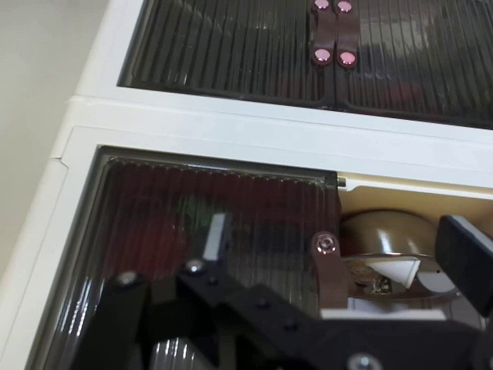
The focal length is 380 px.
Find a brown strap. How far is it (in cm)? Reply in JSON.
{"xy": [332, 273], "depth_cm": 26.4}
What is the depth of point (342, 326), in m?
0.089
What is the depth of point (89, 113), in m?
0.313
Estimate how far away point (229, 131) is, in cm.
31.7
